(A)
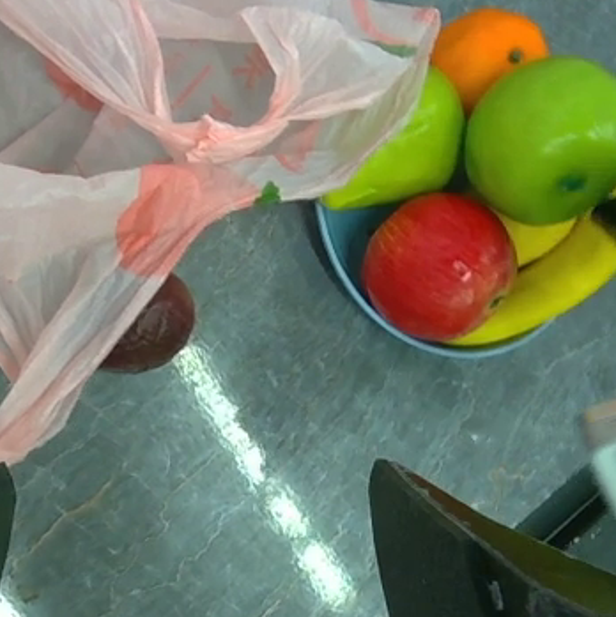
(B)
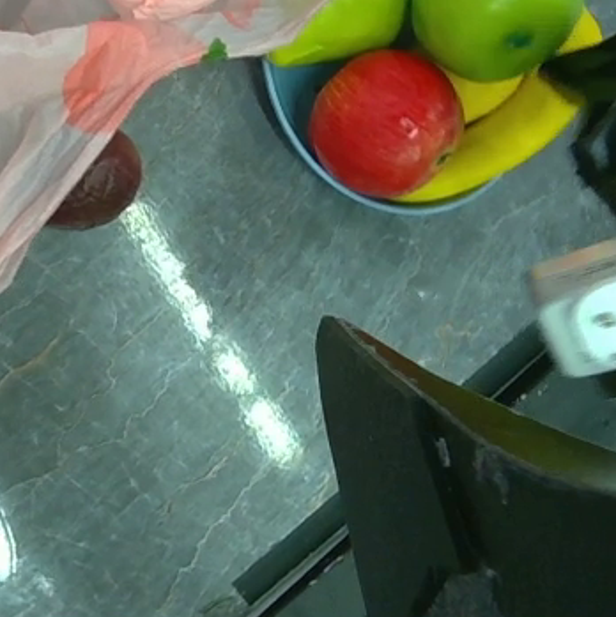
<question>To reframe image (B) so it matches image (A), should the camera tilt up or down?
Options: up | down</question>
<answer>up</answer>
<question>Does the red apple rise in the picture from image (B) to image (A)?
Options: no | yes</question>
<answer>no</answer>
